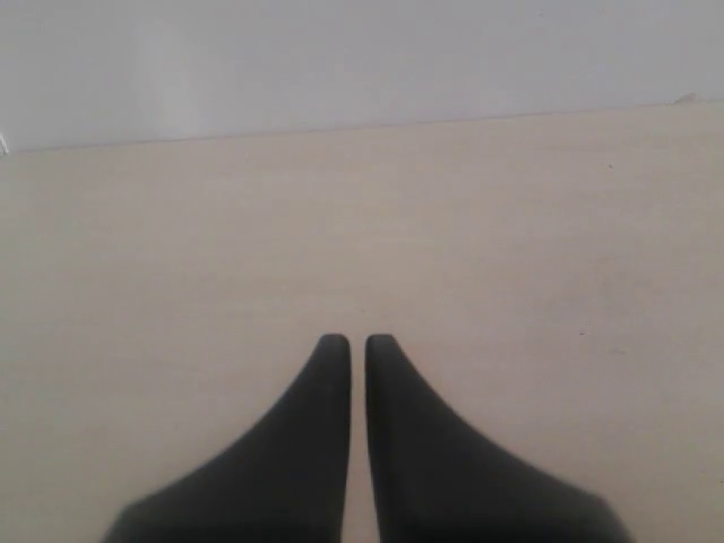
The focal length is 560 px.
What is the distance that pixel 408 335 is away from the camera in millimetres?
366

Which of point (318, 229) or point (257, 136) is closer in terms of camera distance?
point (318, 229)

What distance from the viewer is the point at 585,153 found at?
57.8cm

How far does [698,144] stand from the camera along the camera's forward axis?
585 mm

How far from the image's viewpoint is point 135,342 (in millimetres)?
373

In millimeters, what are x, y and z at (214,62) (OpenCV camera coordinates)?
(-153, -194, 591)

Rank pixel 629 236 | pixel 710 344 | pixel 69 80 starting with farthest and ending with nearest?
pixel 69 80, pixel 629 236, pixel 710 344

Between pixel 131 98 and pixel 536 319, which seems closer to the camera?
pixel 536 319

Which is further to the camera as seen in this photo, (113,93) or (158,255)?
(113,93)

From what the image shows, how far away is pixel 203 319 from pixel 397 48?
363mm

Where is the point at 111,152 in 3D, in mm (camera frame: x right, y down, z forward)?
(-275, -104, 621)

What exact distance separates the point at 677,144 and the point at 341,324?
0.432 metres

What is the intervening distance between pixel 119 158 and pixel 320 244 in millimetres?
289

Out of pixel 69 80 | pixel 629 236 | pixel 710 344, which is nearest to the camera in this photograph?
pixel 710 344

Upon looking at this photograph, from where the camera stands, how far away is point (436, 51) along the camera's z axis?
0.595 m

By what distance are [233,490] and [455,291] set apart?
34.5 centimetres

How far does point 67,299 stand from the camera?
1.362 feet

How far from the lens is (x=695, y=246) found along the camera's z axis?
441mm

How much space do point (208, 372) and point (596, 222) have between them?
1.097ft

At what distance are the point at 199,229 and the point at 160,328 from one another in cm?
12.4

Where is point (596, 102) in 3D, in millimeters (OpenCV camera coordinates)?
(270, -164, 639)

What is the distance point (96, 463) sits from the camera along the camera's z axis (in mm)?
299

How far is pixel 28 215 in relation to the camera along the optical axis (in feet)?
1.697
